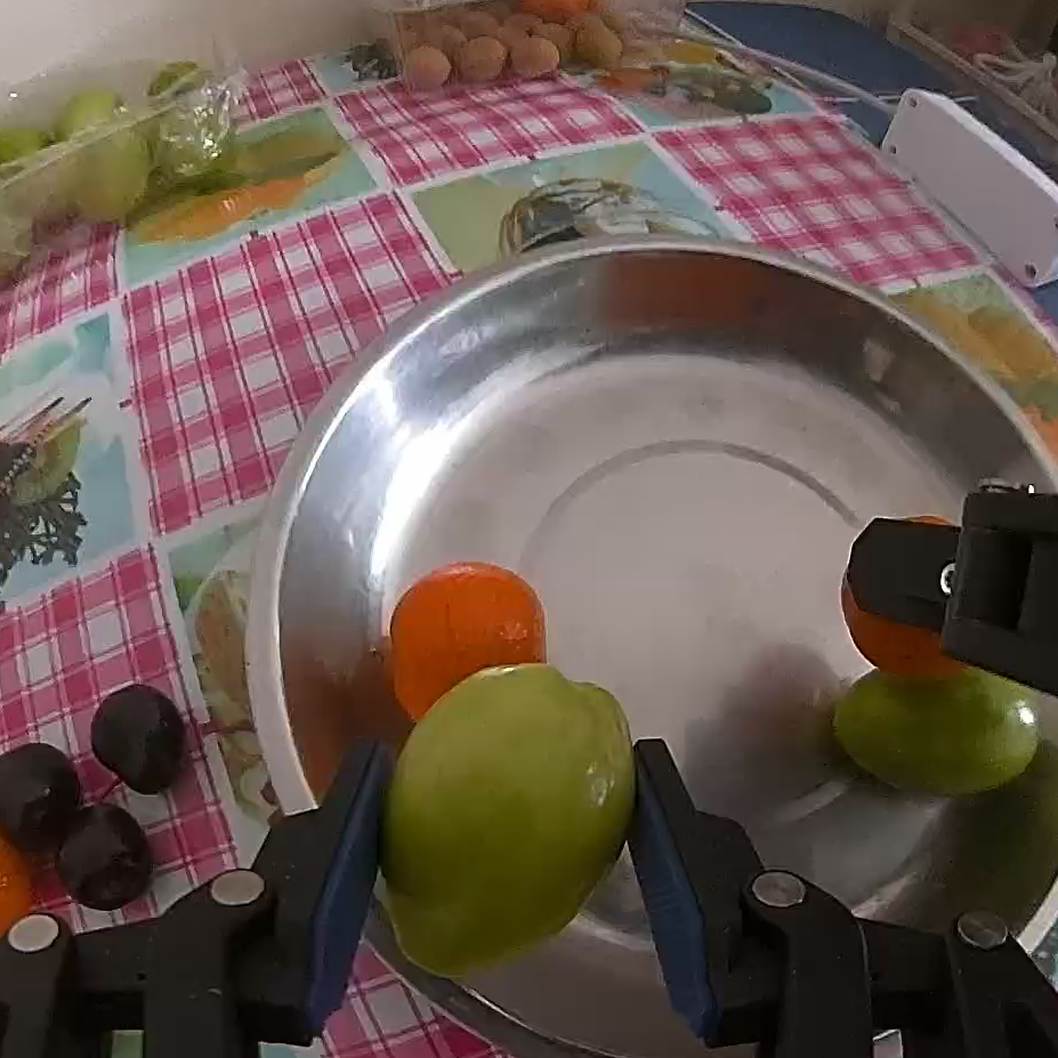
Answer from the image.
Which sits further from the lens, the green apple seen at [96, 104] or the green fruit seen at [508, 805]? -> green apple
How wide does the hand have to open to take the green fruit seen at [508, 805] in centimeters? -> 3.6
